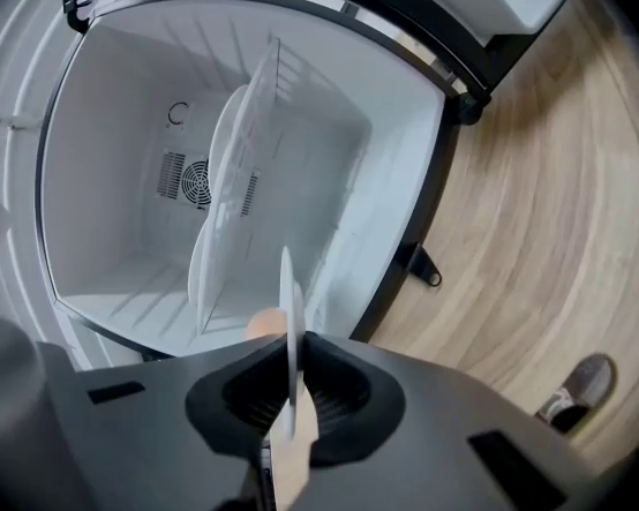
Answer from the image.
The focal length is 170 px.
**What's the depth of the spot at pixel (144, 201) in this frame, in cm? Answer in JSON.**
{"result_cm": 24.5}

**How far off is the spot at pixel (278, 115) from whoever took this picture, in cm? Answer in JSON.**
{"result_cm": 25.5}

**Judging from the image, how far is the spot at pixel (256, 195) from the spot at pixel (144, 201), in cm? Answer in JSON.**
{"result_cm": 24.3}

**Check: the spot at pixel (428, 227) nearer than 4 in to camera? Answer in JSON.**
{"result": false}

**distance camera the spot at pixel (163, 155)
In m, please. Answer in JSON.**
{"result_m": 0.228}

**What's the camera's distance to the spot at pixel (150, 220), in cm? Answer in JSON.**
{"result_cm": 26.3}

